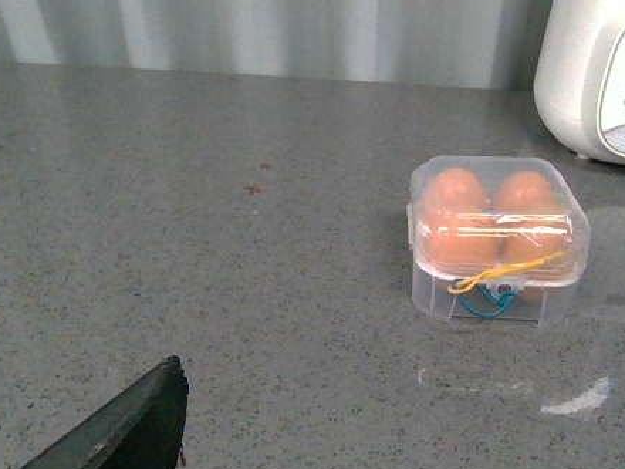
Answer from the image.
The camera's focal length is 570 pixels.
[request] Check if the surface at (527, 40) is closer to camera than the surface at (132, 145). Answer yes or no.
[reply] no
[request] I'd like the distance from the camera to the surface at (283, 77). (in inches) Tell me briefly.
[reply] Looks like 30.9 inches.
[request] how far away is the surface at (463, 394) from the camera in this shot
(in inches) Answer in a sentence.
[reply] I'd estimate 10.8 inches.
[request] Now determine: the surface at (235, 417) or the surface at (621, 259), which is farther from the camera? Answer in a sentence.
[reply] I'd go with the surface at (621, 259).
[request] Looking at this photo, what's the depth of the surface at (114, 68), in inches? Answer in a sentence.
[reply] It's 31.8 inches away.
[request] Estimate how far the surface at (235, 417) lies from the surface at (114, 68) in the physical scene. (in inches) Tell me briefly.
[reply] About 26.2 inches, straight-line.
